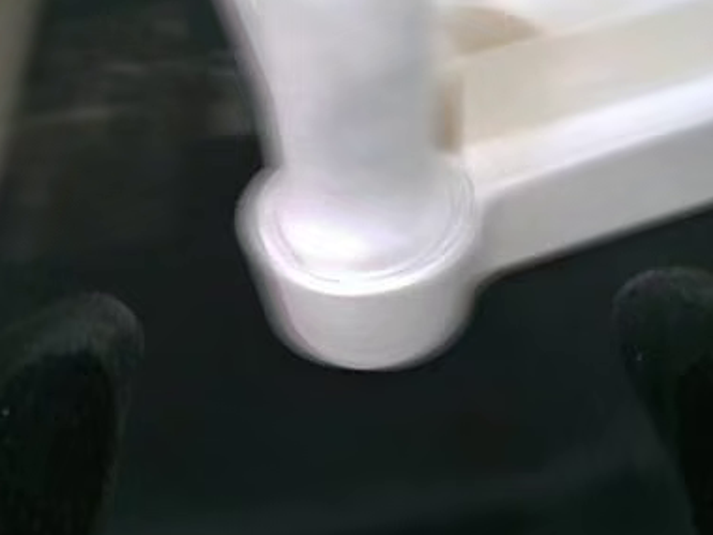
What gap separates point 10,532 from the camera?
66mm

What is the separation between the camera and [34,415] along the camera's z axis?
7.2 cm

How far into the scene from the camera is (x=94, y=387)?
0.273 ft

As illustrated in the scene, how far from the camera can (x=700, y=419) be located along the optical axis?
8.3 cm

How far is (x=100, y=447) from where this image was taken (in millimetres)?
83

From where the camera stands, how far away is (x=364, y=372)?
0.618 feet

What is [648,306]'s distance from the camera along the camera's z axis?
3.80 inches

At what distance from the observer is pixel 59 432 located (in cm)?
7.5

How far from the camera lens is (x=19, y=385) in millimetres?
73
